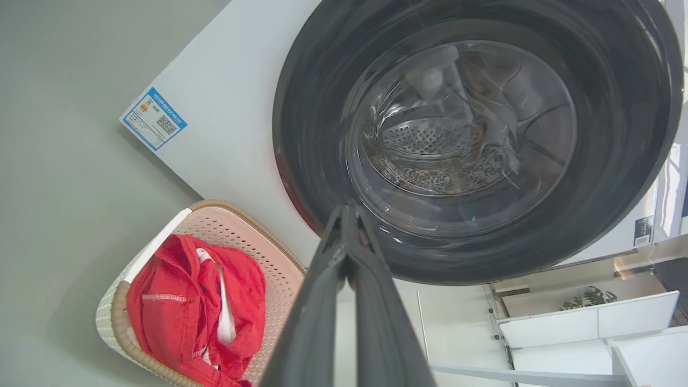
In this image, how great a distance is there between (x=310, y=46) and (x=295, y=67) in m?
0.035

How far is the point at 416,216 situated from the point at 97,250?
19.39 inches

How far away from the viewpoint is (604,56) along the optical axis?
24.8 centimetres

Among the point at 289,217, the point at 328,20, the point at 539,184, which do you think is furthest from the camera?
the point at 289,217

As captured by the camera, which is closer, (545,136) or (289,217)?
(545,136)

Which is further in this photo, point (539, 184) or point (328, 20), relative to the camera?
point (539, 184)

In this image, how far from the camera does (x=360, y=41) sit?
288mm

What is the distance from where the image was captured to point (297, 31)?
1.039ft

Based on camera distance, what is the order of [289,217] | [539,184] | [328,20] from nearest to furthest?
1. [328,20]
2. [539,184]
3. [289,217]

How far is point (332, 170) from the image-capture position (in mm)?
413

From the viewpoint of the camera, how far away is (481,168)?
16.41 inches

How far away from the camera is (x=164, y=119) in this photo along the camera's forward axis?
1.484 feet

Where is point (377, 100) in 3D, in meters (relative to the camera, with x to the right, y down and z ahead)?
(0.044, -0.142, 0.356)

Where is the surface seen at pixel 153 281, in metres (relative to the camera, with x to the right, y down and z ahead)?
(-0.276, 0.112, 0.374)

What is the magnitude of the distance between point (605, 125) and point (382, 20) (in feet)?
0.929

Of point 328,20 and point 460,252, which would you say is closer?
point 328,20

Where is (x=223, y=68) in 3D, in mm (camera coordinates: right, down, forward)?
(-173, -196, 373)

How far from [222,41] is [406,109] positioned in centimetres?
26.9

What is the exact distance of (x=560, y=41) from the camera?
0.255 m

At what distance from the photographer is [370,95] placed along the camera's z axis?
34.8 cm

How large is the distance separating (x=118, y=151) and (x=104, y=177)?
0.051 metres

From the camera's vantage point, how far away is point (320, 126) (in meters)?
0.369

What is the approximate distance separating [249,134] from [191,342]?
0.327m
